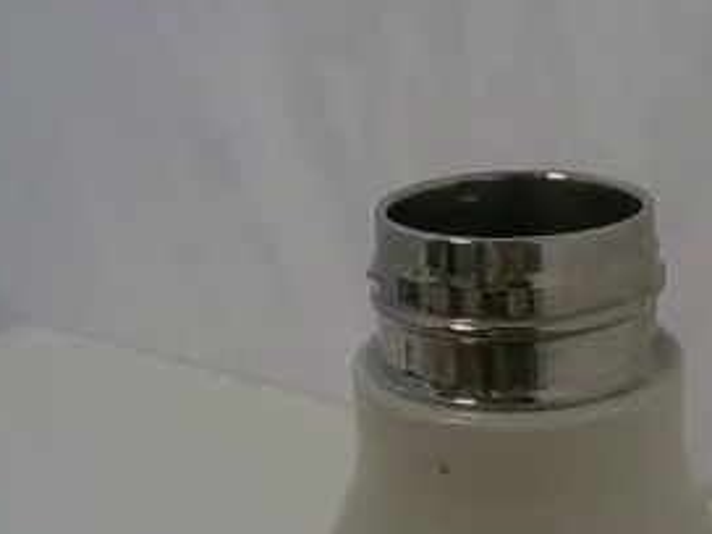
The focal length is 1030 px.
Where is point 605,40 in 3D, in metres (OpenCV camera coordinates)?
(0.104, -0.093, 0.433)

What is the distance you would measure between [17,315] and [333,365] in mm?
296

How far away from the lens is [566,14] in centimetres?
44.1

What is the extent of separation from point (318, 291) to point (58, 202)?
21.4cm

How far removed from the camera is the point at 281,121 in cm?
56.4

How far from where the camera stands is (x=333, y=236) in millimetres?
569

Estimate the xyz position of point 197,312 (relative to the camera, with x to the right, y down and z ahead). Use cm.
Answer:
(-9.8, 3.0, 66.5)

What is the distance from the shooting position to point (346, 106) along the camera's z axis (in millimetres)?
532

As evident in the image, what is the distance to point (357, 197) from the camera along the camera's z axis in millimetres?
548

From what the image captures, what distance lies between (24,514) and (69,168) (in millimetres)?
242

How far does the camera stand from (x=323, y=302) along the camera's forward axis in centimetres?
59.1

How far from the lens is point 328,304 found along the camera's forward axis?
589mm

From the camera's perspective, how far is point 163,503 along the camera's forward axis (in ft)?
1.754

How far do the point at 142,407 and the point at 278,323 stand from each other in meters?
0.105

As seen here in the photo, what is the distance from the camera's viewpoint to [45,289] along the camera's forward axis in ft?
2.475

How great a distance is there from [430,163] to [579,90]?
90 millimetres

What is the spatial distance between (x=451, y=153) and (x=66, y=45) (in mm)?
271

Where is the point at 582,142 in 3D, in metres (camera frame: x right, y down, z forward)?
(0.099, -0.054, 0.454)
